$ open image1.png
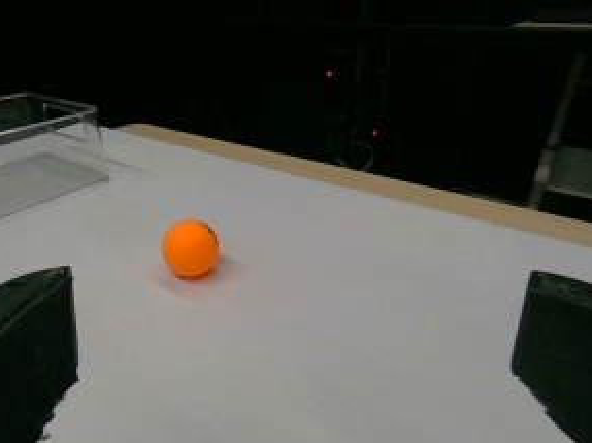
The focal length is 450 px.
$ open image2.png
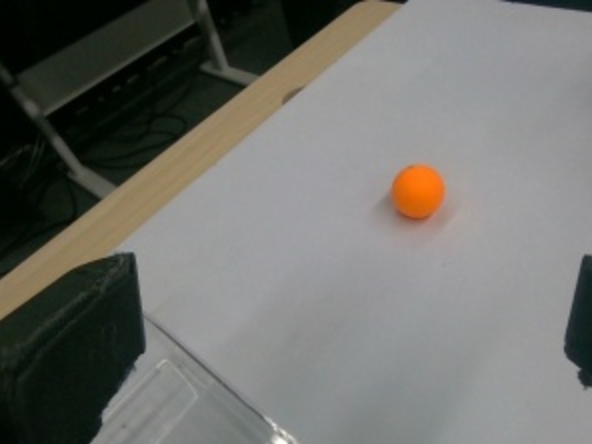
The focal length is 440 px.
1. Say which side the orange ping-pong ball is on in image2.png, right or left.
right
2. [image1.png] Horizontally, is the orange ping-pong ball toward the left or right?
left
